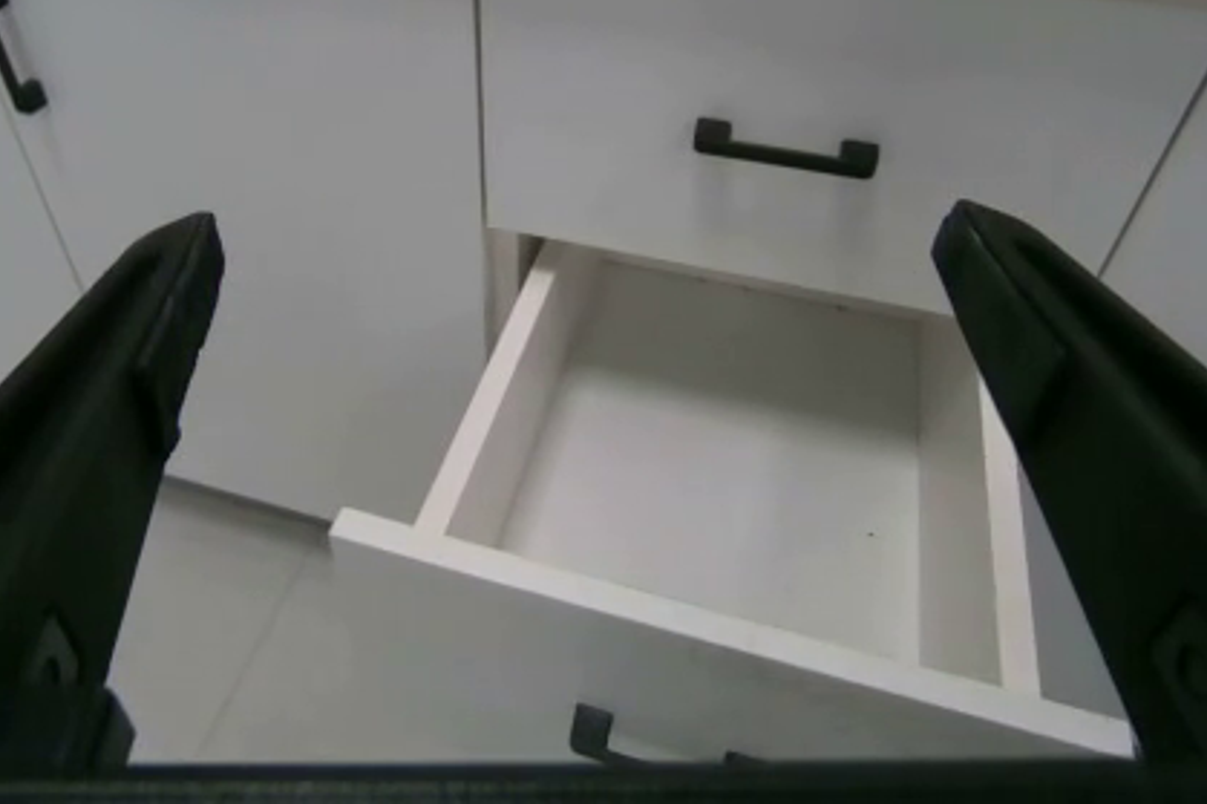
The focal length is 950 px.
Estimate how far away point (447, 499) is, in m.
0.54
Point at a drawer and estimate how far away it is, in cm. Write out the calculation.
Location: (1018, 87)
Opposite edges: (486, 90), (1149, 170)
Size in the image = sqrt((1149 - 486)^2 + (170 - 90)^2) = 668 px
Physical size: about 36.8 cm
Depth = focal length * physical size / size in the image = 950 * 36.8 / 668 = 52.3 cm
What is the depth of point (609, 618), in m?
0.45
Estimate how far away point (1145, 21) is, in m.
0.45
